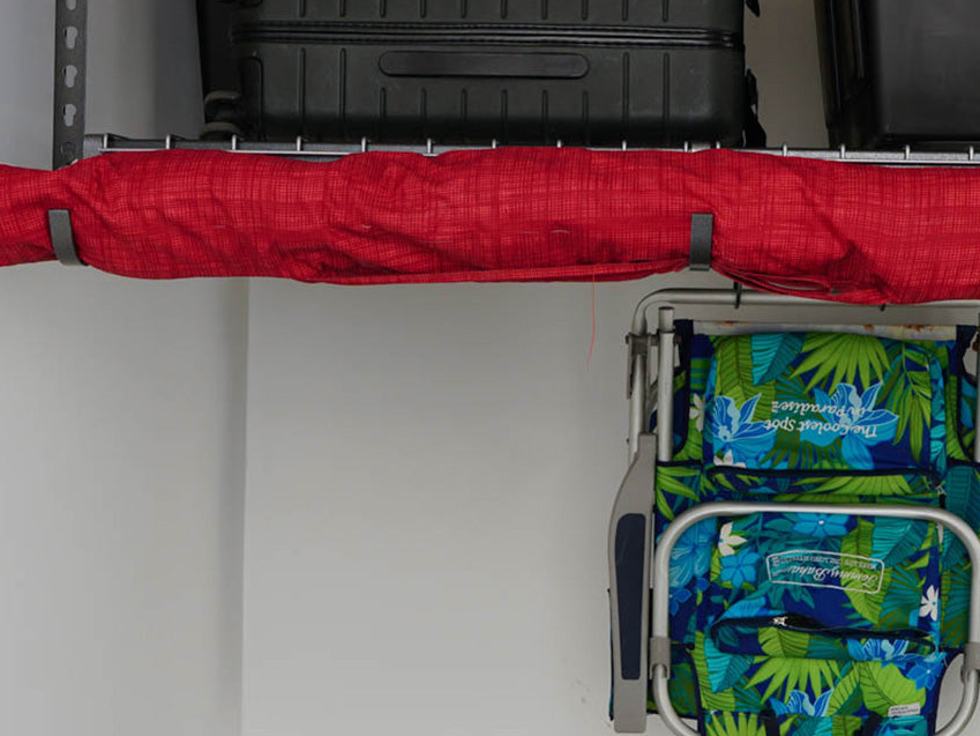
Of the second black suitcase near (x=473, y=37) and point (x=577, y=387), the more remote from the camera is point (x=577, y=387).
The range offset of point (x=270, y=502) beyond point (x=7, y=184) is 141cm.
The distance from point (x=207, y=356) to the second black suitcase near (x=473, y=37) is 96cm.
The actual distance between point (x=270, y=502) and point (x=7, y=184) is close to 152cm.
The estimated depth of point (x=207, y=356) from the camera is 347cm.
